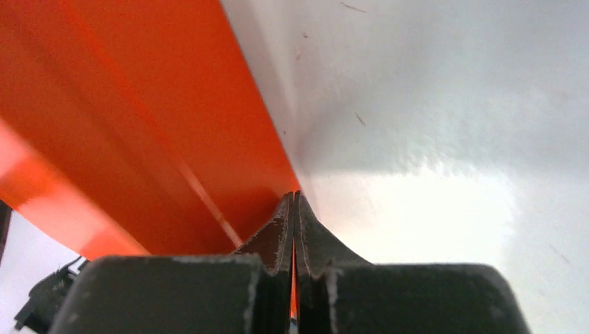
Which of the point at (312, 234) and the point at (313, 102) is at the greater distance from the camera?
Answer: the point at (313, 102)
Which would the camera see as farther away: the point at (69, 140) or the point at (521, 153)?
Answer: the point at (521, 153)
Give me the depth of the point at (188, 56). (in centimeters)
Answer: 10.0 cm
